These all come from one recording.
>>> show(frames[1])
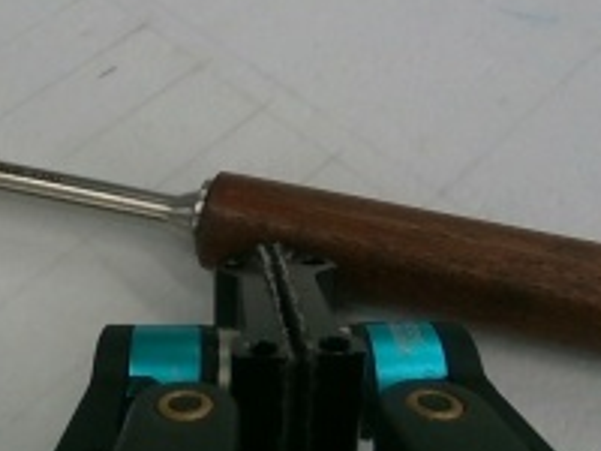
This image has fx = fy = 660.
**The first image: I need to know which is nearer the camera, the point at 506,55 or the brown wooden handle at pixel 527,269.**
brown wooden handle at pixel 527,269

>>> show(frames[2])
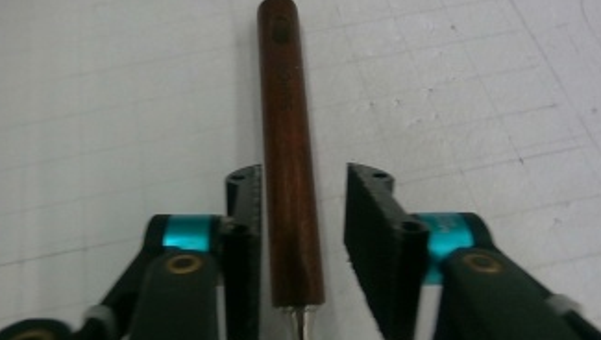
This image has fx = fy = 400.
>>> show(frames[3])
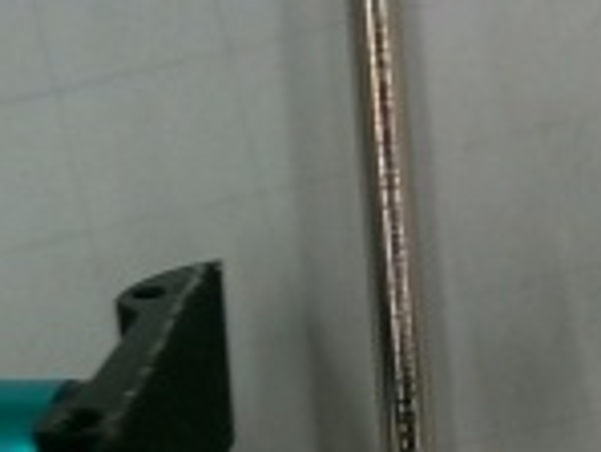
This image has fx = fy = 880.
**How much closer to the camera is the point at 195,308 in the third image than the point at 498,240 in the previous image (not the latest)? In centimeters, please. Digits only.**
5.6

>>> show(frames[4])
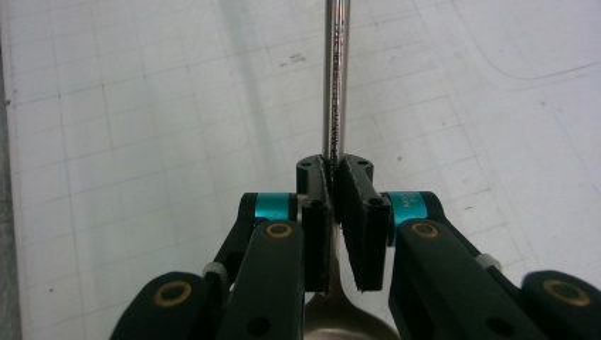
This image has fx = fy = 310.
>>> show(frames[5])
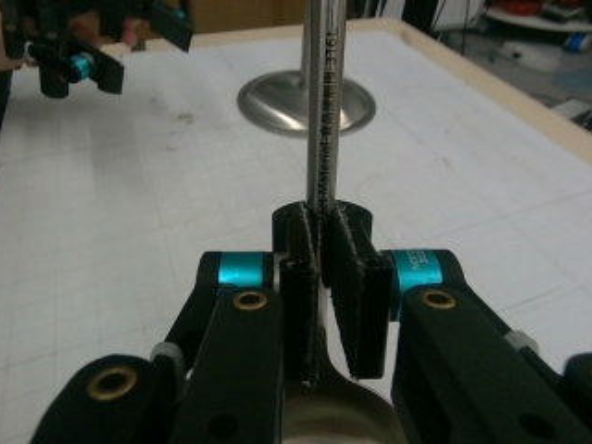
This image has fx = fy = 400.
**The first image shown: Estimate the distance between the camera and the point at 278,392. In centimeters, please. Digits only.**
7.3

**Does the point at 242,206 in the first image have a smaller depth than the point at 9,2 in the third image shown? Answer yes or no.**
Yes.

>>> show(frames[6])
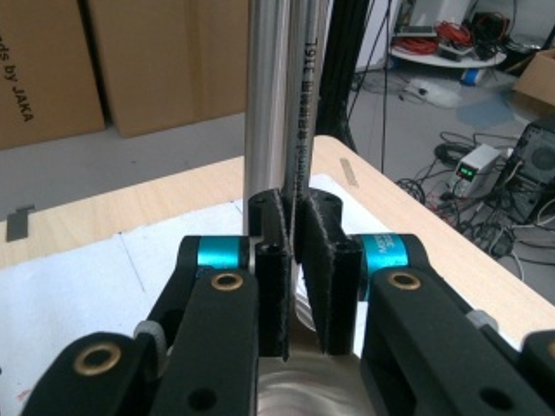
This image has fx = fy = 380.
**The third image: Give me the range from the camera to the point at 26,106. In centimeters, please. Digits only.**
12.4

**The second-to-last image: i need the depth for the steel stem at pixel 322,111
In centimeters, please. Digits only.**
9.3

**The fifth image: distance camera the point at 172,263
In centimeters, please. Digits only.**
26.4

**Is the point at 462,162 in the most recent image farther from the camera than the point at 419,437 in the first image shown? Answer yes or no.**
Yes.

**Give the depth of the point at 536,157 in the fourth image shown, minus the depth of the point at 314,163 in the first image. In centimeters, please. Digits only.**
4.1

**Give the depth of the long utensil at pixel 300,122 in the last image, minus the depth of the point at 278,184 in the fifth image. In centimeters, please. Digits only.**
-23.7

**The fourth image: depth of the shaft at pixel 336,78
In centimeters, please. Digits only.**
9.3

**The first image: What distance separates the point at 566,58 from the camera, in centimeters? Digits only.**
15.6

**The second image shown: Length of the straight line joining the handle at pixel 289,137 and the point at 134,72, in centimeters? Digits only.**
8.0

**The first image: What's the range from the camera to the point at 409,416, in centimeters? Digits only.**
6.7

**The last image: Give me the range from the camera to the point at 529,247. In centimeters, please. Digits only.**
140.8

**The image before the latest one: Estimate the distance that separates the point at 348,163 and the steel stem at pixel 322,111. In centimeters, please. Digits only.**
27.0

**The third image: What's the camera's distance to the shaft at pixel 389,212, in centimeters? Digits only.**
11.8

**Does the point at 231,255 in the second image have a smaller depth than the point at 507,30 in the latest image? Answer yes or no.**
Yes.

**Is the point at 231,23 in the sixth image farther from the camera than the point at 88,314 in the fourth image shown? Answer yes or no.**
Yes.

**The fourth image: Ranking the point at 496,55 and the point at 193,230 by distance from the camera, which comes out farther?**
point at 496,55

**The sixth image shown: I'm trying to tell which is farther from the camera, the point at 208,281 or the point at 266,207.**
point at 266,207

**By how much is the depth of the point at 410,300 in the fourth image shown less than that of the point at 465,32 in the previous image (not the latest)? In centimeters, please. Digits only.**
244.9

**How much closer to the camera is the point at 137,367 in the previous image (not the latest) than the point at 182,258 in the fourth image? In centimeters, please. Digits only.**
9.7

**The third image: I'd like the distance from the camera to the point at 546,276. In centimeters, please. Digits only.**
11.6

